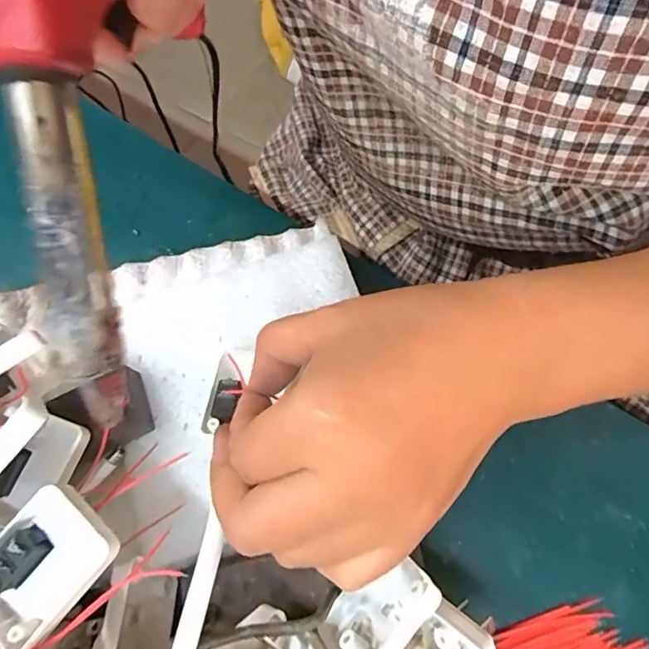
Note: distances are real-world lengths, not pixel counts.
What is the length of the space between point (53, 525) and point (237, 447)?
79mm

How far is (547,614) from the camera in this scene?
243 millimetres

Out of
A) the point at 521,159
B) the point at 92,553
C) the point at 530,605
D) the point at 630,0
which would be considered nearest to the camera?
the point at 630,0

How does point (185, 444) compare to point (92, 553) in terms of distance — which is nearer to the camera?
point (92, 553)

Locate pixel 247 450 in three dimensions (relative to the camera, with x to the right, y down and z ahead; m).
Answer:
(-0.026, 0.043, 0.181)

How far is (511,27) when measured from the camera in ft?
0.436

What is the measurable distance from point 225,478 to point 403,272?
0.653 feet

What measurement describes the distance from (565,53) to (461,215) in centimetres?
13.3

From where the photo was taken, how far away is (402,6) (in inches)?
5.81

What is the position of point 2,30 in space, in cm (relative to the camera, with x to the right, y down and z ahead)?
(-7.6, -7.0, 12.1)

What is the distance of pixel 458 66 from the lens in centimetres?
14.9

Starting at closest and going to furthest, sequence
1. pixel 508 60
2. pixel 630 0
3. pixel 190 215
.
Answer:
pixel 630 0 → pixel 508 60 → pixel 190 215

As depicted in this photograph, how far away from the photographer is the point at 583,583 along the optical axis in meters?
0.245

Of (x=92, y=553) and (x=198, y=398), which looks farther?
(x=198, y=398)

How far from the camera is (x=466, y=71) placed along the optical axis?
5.86 inches

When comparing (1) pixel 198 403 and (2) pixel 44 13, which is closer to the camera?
(2) pixel 44 13

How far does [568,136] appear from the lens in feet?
0.492

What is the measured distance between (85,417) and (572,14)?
0.248 metres

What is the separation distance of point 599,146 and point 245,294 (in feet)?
0.607

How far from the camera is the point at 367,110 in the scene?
241 millimetres

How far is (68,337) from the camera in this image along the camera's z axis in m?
0.153

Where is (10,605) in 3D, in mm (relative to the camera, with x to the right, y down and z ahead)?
(-114, 102, 202)

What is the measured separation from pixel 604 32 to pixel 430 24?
0.050 meters
